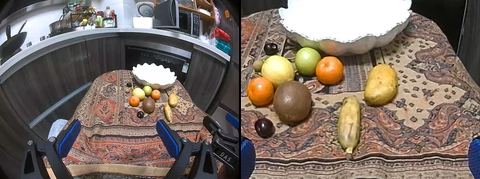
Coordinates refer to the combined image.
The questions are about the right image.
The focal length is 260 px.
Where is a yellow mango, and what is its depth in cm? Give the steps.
Position in the image: (381, 84)
Edge pixels: (366, 81), (398, 88)
Size in the image = √((398 − 366)² + (88 − 81)²) = 33 px
Physical size ≈ 5.0 cm
Distance = focal length × physical size ÷ size in the image = 260 × 5.0 ÷ 33 = 39.4 cm
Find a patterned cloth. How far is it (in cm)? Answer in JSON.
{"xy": [399, 175], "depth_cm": 29.2}
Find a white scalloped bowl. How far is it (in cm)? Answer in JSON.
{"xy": [344, 21], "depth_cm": 61.1}
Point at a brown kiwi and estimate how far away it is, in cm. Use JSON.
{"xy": [292, 103], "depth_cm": 35.3}
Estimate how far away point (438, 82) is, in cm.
42.9
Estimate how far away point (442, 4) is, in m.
0.67
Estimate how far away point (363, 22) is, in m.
0.60
